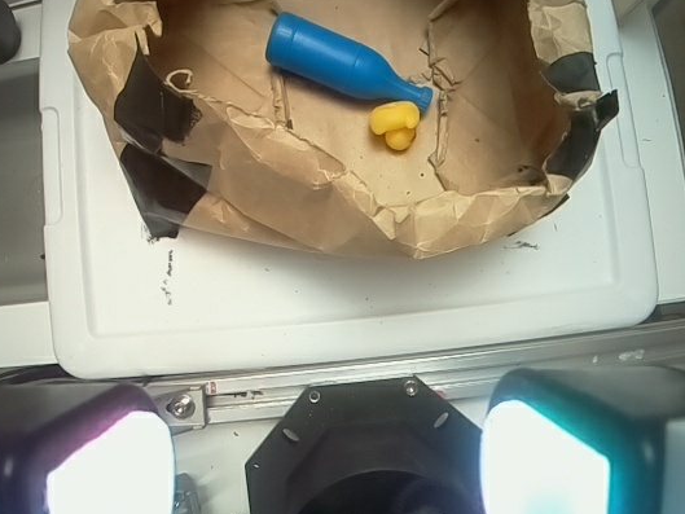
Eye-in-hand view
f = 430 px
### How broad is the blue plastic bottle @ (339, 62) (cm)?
3.3

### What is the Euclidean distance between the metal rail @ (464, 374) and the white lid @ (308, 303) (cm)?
11.2

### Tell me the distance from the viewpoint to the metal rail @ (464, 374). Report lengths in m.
0.278

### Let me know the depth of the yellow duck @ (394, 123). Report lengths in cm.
27.1

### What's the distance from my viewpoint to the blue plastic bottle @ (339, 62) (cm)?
26.7

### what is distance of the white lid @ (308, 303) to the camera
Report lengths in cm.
28.0

